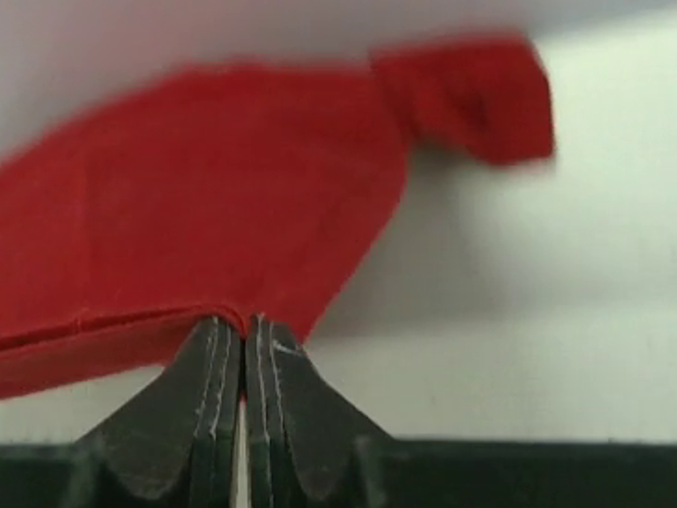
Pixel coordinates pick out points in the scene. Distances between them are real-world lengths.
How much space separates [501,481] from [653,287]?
0.439 meters

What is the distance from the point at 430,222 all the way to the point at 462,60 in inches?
4.88

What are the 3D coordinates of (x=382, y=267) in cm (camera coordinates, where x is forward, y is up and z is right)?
(52.8, -0.9, 3.0)

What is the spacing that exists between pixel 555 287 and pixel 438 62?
0.630ft

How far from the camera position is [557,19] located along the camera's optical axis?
1.736ft

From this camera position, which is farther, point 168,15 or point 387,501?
point 168,15

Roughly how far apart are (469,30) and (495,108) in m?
0.063

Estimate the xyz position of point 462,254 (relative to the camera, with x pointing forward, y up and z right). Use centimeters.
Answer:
(50.6, 0.1, 8.1)

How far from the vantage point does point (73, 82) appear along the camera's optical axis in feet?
2.031

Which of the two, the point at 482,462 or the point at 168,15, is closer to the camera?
the point at 482,462

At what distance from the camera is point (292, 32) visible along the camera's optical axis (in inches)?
21.65

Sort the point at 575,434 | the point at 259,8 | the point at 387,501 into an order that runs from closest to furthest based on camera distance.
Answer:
1. the point at 387,501
2. the point at 575,434
3. the point at 259,8

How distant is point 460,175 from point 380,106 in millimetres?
79

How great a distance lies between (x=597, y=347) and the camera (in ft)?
1.446

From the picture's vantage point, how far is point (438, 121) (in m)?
0.548

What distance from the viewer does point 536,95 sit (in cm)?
52.7

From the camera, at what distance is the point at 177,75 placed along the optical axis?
0.567 m

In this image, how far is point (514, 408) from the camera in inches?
17.50

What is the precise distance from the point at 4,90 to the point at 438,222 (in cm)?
41.2

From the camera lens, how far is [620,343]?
0.437 m

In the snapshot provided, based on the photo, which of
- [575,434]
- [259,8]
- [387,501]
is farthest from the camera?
[259,8]

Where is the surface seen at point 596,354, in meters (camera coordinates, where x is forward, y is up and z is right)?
(0.440, -0.056, 0.145)
